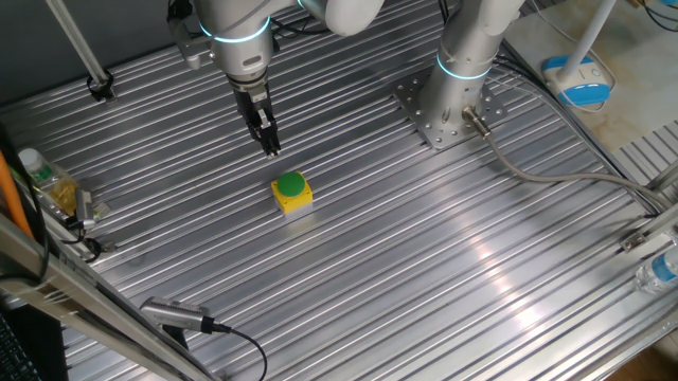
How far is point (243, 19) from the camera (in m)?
0.65
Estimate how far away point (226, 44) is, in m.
0.70
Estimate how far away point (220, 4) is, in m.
0.62
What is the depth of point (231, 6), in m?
0.63
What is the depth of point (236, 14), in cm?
64.1
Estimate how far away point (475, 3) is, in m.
0.91
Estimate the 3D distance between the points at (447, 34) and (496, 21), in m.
0.12
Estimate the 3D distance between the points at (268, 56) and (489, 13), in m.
0.44
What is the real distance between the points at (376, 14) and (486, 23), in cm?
36.7
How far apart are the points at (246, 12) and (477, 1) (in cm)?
47.1
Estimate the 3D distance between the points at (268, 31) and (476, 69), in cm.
52.4
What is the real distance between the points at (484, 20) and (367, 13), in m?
0.38
